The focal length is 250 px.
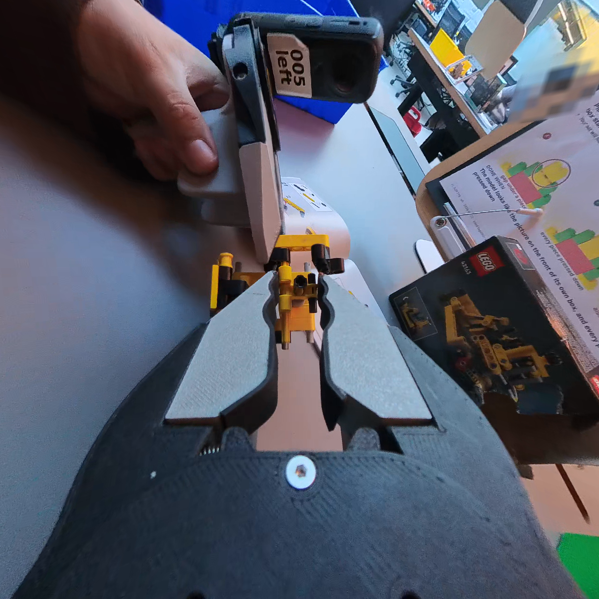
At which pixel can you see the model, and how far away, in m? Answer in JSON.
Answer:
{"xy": [294, 301], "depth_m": 0.145}

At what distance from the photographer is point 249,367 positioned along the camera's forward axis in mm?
77

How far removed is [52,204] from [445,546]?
0.239 m

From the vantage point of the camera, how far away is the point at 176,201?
208mm

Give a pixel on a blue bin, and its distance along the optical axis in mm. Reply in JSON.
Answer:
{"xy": [311, 107], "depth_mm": 387}

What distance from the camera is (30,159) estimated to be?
0.164 m

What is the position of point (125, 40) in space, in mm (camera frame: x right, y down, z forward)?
(-93, -139, 134)

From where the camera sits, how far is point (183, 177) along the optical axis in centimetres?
15.2

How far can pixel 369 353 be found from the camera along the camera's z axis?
0.271 feet

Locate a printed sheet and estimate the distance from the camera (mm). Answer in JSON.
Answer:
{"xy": [534, 194], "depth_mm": 268}

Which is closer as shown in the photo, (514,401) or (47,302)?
(47,302)

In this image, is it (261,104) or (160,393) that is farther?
(261,104)

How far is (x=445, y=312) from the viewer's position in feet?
0.813

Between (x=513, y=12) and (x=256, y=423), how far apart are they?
231.1cm

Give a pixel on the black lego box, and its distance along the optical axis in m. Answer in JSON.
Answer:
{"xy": [486, 324], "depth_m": 0.220}

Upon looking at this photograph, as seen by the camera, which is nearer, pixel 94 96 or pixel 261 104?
pixel 261 104

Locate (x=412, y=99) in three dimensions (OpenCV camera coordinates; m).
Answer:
(0.924, -1.634, 2.058)

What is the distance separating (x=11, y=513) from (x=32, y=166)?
0.632ft

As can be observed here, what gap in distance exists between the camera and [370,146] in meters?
0.473

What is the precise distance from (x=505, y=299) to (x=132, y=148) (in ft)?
1.035

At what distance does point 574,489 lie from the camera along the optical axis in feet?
1.112
